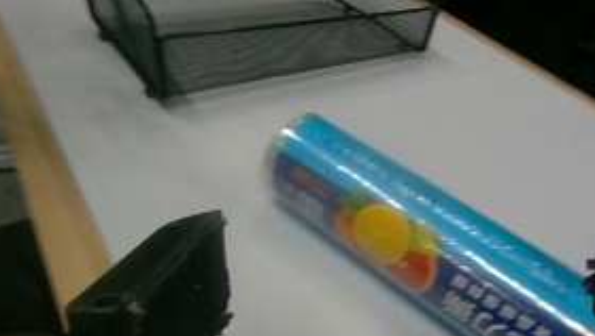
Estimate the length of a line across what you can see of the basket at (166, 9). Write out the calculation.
Actual span ≈ 32.5 cm
Edges: (100, 30), (430, 30)
Span in pixels = 430 - 100 = 330 px
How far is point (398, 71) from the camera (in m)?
0.499
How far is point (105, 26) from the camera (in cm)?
41.9
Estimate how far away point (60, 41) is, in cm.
42.4
